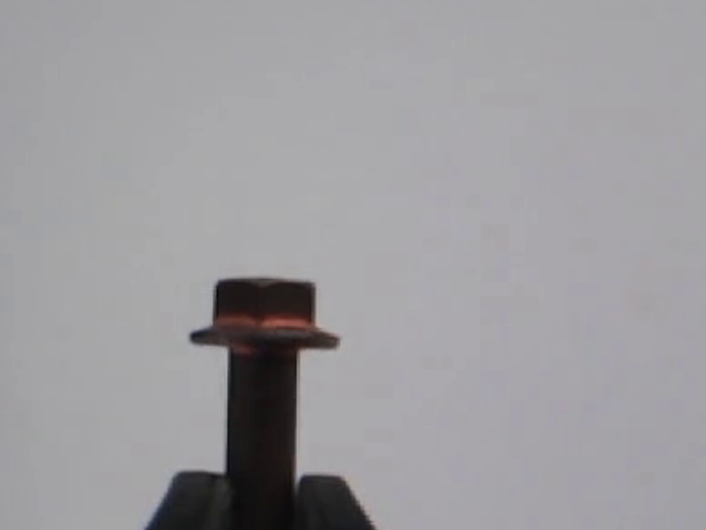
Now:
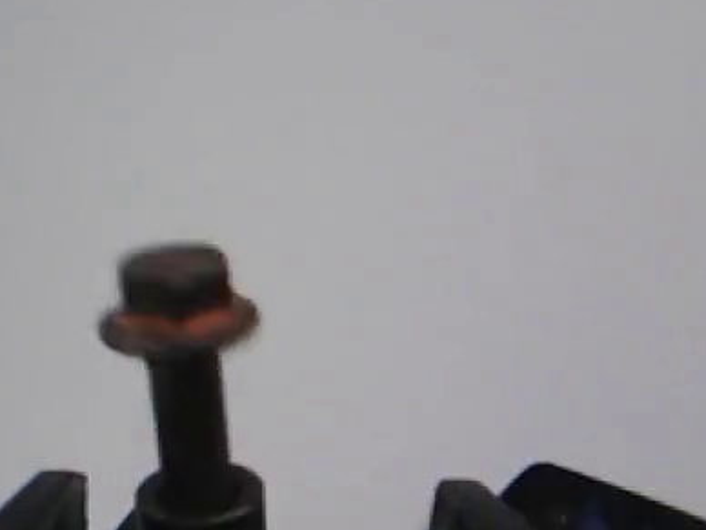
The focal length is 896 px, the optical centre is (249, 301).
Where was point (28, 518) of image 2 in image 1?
on the gripper
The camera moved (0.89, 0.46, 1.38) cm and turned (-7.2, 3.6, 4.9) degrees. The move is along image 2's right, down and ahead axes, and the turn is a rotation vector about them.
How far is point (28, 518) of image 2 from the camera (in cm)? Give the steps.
In image 1: it moves with the camera, so can't triangulate
Estimated depth ≈ 10.0 cm
